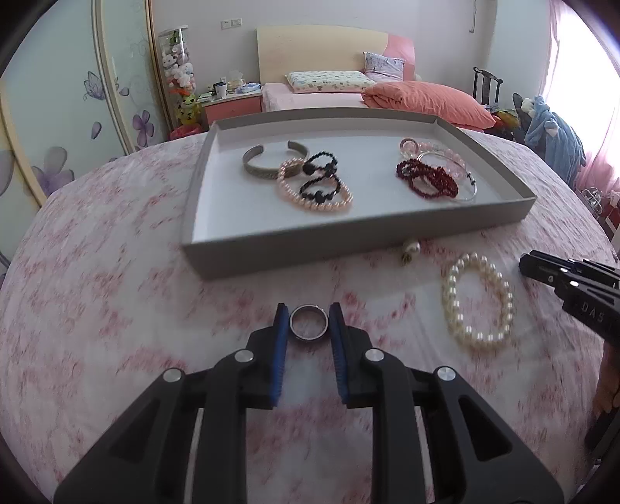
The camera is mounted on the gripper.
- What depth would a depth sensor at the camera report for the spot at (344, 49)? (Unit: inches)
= 58.9
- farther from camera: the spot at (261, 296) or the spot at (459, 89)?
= spot at (459, 89)
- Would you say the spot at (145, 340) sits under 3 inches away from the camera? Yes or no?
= No
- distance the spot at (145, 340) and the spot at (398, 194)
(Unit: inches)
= 8.9
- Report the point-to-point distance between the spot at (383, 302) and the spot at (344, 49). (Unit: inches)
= 89.5
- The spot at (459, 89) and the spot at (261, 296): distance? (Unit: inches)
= 128.6
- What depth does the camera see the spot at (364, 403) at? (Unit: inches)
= 2.6
